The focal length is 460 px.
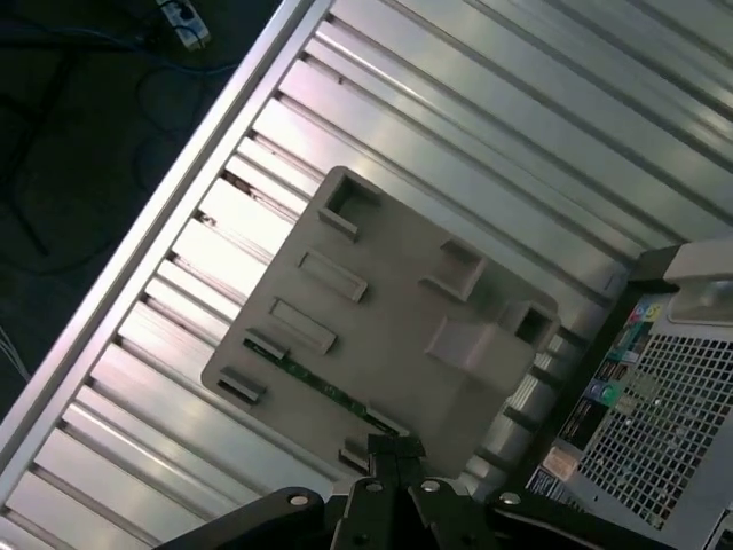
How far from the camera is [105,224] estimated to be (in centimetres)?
117.1

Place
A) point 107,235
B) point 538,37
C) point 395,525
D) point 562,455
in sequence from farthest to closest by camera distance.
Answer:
point 107,235 > point 538,37 > point 562,455 > point 395,525

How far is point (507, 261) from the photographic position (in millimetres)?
373

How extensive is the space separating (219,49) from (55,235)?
651 mm

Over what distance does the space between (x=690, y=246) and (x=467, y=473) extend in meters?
0.236

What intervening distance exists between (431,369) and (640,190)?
0.763 ft

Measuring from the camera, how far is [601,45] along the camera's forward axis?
38.3cm

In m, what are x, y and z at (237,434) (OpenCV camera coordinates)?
(-0.102, 0.123, 0.363)

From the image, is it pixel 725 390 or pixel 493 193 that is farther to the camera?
pixel 493 193

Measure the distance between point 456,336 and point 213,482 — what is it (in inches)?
8.99

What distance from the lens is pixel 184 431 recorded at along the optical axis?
362mm

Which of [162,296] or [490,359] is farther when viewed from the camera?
[162,296]

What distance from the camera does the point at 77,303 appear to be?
116.1cm

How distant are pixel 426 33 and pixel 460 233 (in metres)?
0.171

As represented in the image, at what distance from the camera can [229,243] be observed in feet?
1.211

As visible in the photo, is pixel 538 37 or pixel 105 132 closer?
pixel 538 37

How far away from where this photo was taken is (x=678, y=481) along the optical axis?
23.2cm

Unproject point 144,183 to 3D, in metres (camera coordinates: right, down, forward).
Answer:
(-0.574, -0.256, 1.179)

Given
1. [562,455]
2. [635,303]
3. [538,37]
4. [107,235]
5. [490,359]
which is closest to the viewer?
[490,359]

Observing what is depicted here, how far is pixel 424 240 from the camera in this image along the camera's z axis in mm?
364

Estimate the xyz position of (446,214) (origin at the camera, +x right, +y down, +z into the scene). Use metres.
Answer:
(0.067, -0.055, 0.373)

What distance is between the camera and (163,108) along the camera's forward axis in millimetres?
1189

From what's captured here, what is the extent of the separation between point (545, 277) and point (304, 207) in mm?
207
